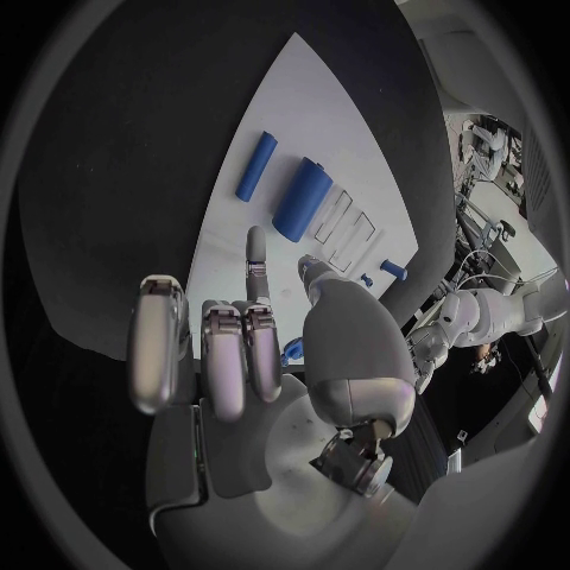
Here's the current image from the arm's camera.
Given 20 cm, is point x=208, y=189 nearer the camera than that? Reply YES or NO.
YES
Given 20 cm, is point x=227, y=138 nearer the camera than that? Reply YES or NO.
YES
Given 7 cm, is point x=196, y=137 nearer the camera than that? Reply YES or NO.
NO
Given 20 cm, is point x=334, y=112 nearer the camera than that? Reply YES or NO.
YES
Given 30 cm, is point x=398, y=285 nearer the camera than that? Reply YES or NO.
NO
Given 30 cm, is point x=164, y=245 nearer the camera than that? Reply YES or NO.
YES
